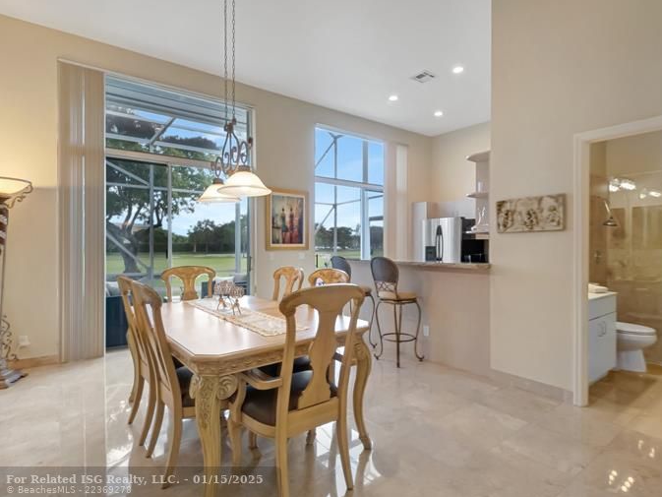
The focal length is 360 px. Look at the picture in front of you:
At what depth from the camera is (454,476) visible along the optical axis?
6.44 feet

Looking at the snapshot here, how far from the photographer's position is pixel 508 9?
10.5ft

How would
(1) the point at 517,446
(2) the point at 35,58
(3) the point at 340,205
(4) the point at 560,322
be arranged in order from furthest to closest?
(3) the point at 340,205
(2) the point at 35,58
(4) the point at 560,322
(1) the point at 517,446

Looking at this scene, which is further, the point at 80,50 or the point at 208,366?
the point at 80,50

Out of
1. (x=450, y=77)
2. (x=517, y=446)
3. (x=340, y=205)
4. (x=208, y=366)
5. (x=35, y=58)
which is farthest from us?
(x=340, y=205)

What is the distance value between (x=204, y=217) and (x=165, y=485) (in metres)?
3.65

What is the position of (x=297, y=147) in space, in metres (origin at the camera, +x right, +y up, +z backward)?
(-0.50, 1.55, -5.54)

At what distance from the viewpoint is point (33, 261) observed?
382 centimetres

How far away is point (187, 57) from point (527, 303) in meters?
4.59

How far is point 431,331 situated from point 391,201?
346 centimetres

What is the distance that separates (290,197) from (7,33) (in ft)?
11.2

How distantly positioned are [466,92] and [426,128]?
1656mm

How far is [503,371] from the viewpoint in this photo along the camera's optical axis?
328 centimetres

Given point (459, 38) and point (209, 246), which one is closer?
point (459, 38)

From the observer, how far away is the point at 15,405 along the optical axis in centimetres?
294

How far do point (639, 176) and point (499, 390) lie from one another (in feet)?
9.87

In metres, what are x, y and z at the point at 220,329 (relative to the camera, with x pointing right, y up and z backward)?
(-0.65, -0.48, -2.20)

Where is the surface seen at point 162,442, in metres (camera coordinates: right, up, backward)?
(-1.07, -1.24, -2.39)

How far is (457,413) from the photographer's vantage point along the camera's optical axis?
270cm

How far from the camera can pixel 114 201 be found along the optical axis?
4.47 m

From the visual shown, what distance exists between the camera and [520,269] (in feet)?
10.3

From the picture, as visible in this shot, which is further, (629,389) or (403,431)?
(629,389)

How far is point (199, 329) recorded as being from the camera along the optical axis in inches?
86.6
